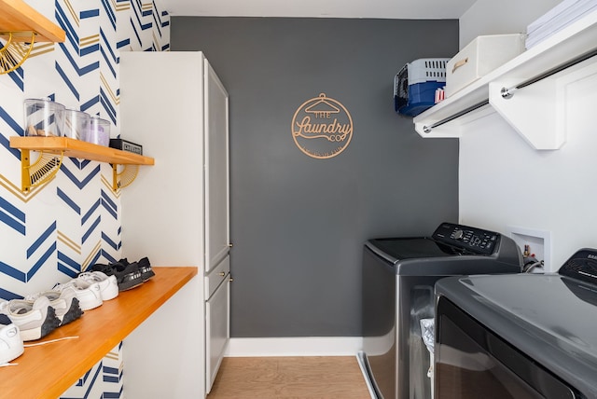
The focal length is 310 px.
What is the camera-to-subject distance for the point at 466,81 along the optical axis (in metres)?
1.62

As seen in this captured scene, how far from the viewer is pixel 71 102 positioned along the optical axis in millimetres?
1395

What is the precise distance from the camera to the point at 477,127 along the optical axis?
2137 mm

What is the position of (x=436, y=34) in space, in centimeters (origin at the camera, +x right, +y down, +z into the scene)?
(105, -126, 239)

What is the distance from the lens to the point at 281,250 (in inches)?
93.4

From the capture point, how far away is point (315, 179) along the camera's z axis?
238 centimetres

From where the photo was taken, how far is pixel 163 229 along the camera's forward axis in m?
1.72

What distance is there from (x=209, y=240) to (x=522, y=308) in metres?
1.47

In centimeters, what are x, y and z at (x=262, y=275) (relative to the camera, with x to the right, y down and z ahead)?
(-27, 58, 237)

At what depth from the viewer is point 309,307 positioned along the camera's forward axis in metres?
2.39

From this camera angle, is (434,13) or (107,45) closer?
(107,45)

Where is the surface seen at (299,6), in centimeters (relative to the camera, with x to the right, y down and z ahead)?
(1, -135, 220)

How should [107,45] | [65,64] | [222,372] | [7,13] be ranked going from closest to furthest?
[7,13]
[65,64]
[107,45]
[222,372]

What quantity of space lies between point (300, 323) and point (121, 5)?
7.81 feet

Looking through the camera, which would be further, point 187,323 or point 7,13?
point 187,323

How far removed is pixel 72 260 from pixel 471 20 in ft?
9.40

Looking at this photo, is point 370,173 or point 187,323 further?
point 370,173

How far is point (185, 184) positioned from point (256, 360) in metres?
1.44

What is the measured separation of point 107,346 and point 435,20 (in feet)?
9.27

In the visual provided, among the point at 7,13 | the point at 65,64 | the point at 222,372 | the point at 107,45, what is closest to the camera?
the point at 7,13

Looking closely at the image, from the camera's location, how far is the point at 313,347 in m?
2.38

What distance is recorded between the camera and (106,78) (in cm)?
162

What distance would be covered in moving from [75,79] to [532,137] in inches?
83.5
